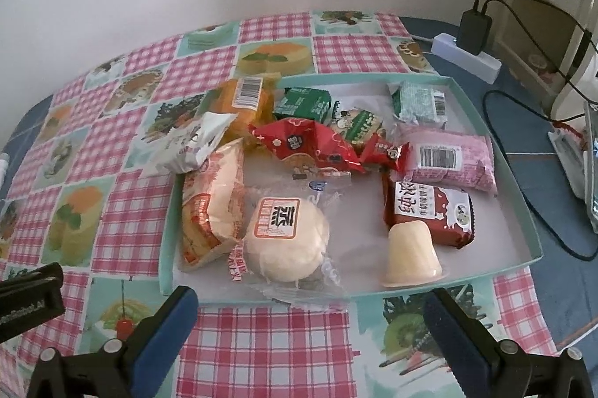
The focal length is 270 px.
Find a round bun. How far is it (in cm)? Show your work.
Location: (286, 242)
Edges: (273, 280), (300, 198)
Apparent size = √((300 - 273)² + (280 - 198)²) = 86 px
Real size ≈ 5.3 cm
Depth = focal length × real size / apparent size = 270 × 5.3 / 86 = 16.6 cm
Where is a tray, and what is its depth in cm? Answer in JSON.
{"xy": [498, 221], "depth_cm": 20.1}
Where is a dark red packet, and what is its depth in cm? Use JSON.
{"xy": [432, 211], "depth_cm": 18.4}
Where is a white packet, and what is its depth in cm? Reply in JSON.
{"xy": [189, 145], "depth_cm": 18.2}
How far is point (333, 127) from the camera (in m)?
0.240
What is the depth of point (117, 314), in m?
0.182
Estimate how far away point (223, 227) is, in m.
0.175
